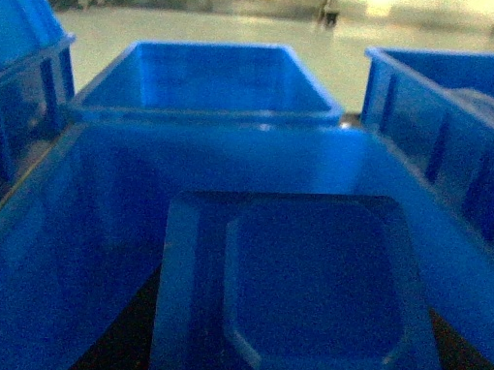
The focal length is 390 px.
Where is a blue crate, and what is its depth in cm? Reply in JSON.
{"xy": [176, 89], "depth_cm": 82.4}
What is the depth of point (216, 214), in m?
0.071
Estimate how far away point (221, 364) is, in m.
0.061
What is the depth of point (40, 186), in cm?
29.2
